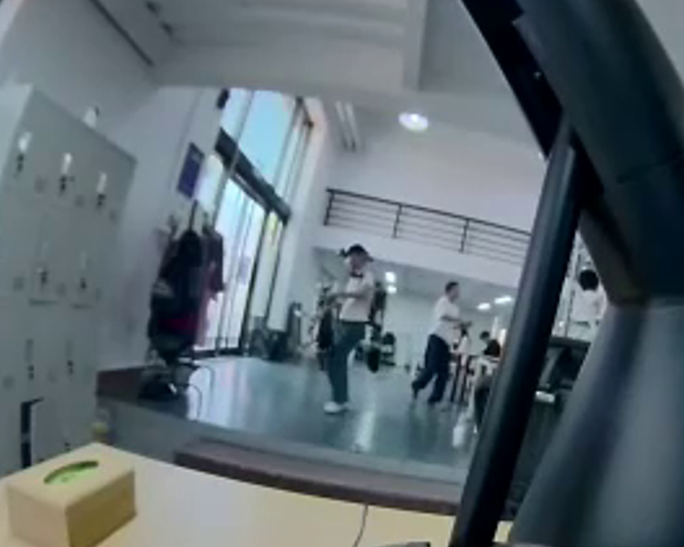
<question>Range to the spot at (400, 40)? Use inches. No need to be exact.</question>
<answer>Looks like 91 inches.</answer>
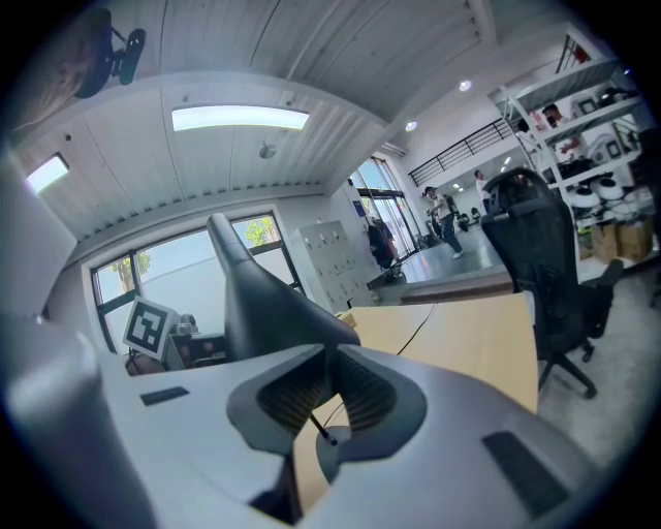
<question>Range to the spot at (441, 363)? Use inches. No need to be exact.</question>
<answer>Looks like 13 inches.</answer>
